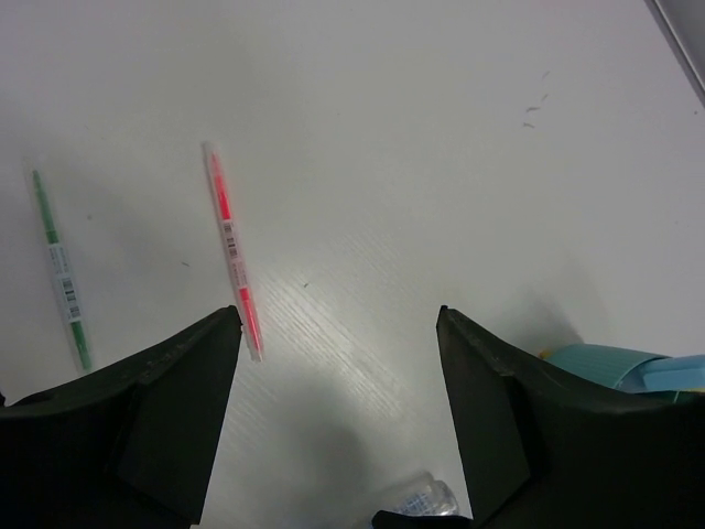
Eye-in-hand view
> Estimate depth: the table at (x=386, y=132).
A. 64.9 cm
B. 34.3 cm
B
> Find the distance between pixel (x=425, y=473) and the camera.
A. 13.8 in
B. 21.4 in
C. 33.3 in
A
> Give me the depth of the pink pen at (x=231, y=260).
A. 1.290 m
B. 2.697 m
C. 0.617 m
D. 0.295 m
D
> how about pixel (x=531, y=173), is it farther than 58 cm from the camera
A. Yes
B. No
B
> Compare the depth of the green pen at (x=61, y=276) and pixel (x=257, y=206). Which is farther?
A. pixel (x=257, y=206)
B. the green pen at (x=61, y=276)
A
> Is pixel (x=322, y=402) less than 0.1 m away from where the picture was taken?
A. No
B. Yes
A
